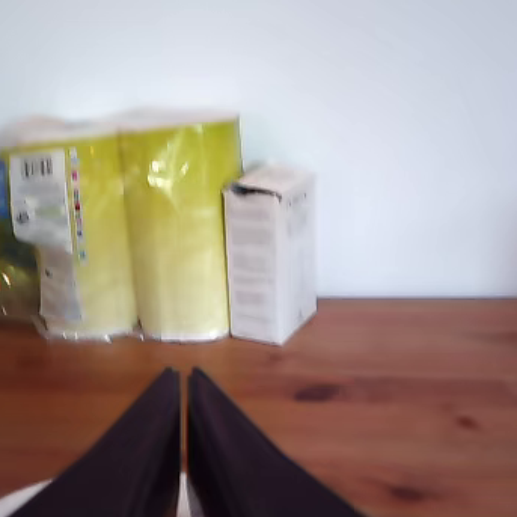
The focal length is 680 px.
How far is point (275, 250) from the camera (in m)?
0.621
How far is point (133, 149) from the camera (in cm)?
62.7
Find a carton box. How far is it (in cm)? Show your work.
Pixel: (270, 205)
Endpoints: (267, 166), (276, 342)
Apparent size = sqrt((276 - 267)**2 + (342 - 166)**2) = 176 px
True size ~ 17.2 cm
Depth = focal length * true size / apparent size = 680 * 17.2 / 176 = 66.5 cm
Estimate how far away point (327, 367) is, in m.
0.591
